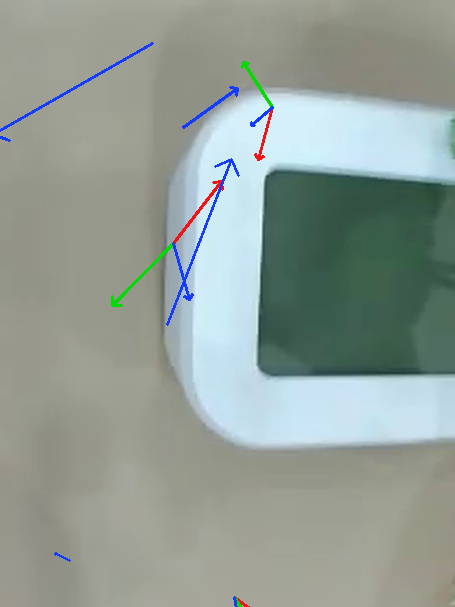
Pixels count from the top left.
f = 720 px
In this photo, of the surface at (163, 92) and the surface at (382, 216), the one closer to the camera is the surface at (382, 216).
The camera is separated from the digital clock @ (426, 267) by 5.6 inches.
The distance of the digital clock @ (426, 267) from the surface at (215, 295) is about 1.7 inches.
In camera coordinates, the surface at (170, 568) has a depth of 7.3 inches.
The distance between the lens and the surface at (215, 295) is 5.3 inches.
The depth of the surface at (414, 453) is 7.8 inches.
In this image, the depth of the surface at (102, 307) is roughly 7.0 inches.
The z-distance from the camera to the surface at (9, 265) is 6.8 inches.
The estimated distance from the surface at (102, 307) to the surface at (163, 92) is 2.2 inches.
